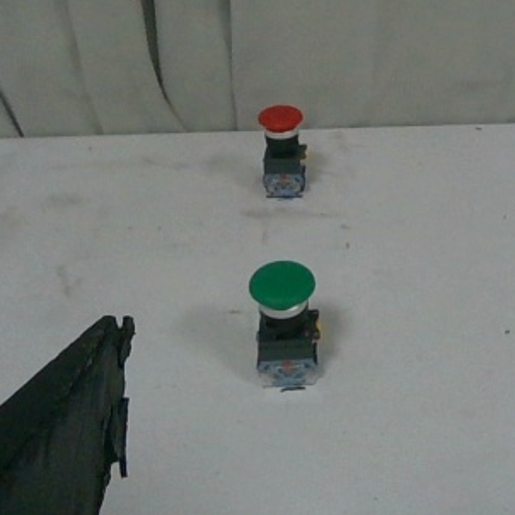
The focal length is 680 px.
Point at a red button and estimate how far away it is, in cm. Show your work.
Location: (280, 116)
Edge pixels: (258, 119), (302, 119)
Size in the image = 302 − 258 = 44 px
Physical size ≈ 3.8 cm
Distance = focal length × physical size ÷ size in the image = 680 × 3.8 ÷ 44 = 58.7 cm
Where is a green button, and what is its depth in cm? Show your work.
Location: (280, 285)
Edge pixels: (251, 295), (312, 275)
Size in the image = √((312 − 251)² + (295 − 275)²) = 64 px
Physical size ≈ 3.7 cm
Distance = focal length × physical size ÷ size in the image = 680 × 3.7 ÷ 64 = 39.3 cm
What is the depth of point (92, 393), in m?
0.087
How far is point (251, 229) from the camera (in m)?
0.567
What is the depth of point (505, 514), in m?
0.346
